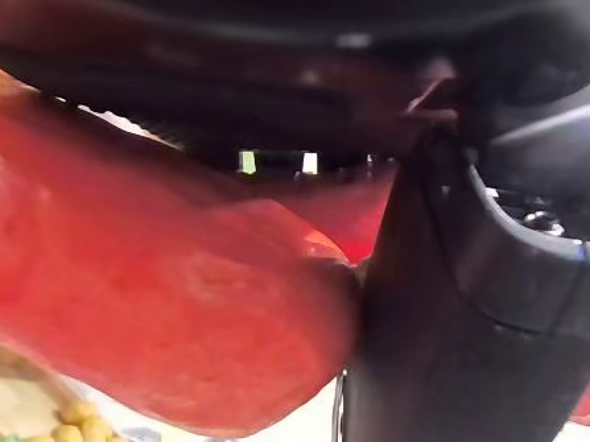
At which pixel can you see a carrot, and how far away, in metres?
(114, 279), 0.065 metres

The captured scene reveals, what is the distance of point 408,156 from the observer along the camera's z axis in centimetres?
6.0

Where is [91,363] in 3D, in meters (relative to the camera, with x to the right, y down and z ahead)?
(-0.033, 0.024, 0.068)

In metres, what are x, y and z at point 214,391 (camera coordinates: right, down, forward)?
(-0.013, 0.029, 0.067)

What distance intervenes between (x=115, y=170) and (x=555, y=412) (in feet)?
0.26

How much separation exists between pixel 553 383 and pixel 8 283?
8.3 centimetres

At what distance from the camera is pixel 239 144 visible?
0.243 ft

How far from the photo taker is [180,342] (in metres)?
0.07

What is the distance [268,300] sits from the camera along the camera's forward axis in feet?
0.21

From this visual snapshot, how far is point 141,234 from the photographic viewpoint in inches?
2.58

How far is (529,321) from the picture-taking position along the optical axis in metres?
0.05

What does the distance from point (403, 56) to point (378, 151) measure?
0.02 meters

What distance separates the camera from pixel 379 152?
7.0cm

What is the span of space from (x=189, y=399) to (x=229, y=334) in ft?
0.04

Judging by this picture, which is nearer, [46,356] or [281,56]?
[281,56]

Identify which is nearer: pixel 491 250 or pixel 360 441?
pixel 491 250

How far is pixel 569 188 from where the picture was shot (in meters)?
0.05
